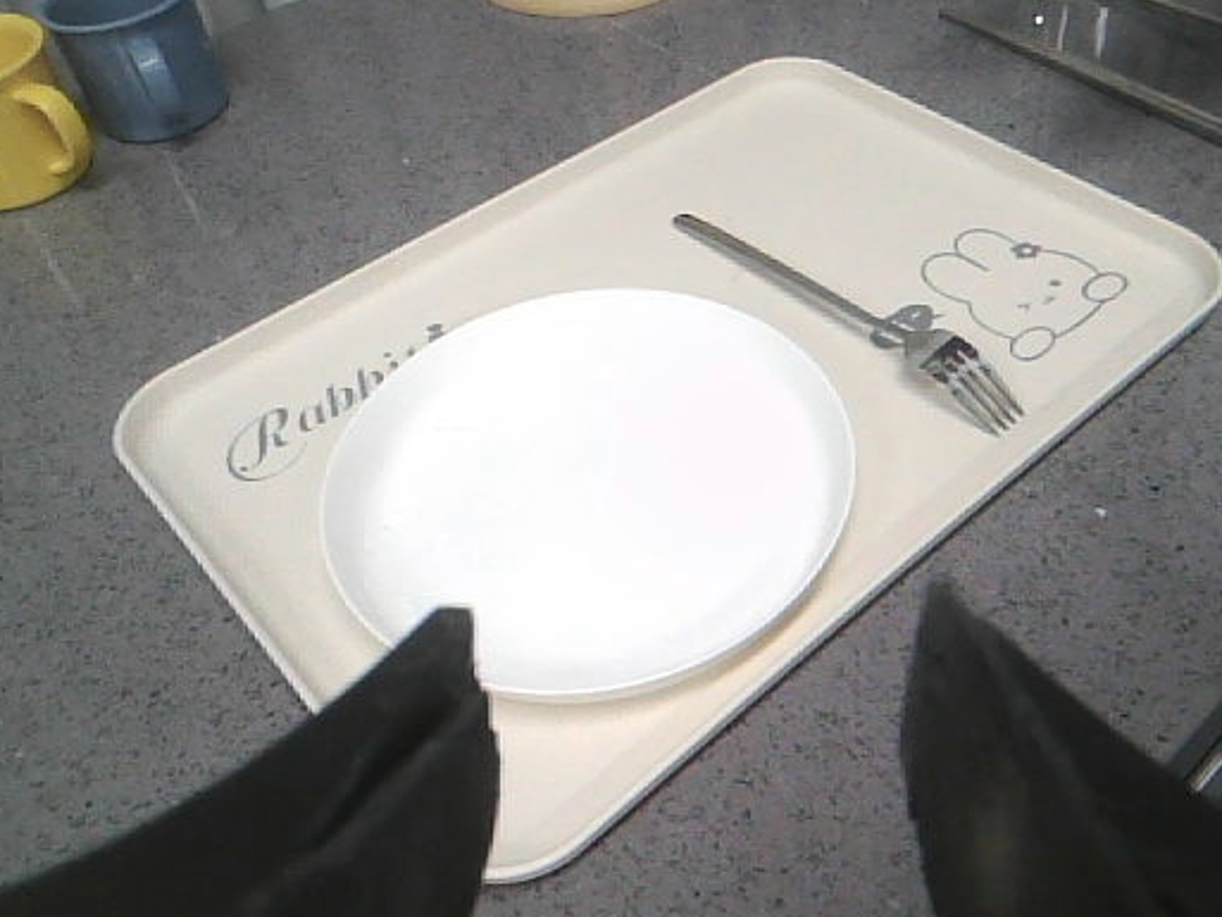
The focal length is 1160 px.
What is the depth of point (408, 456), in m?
0.43
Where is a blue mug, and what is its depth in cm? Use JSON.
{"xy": [127, 25], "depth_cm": 55.7}
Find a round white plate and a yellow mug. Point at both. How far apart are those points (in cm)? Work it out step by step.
Round white plate: pixel (603, 470), depth ~ 41.9 cm
Yellow mug: pixel (17, 136), depth ~ 55.0 cm
Offset across the image ~ 32.2 cm
Depth offset = 55.0 - 41.9 = 13.1 cm
Total distance = sqrt(offset across the image**2 + depth offset**2) = sqrt(32.2**2 + 13.1**2) = 34.8 cm
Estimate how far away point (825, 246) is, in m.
0.51
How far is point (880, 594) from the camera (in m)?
0.38
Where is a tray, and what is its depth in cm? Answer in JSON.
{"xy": [880, 196], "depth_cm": 52.7}
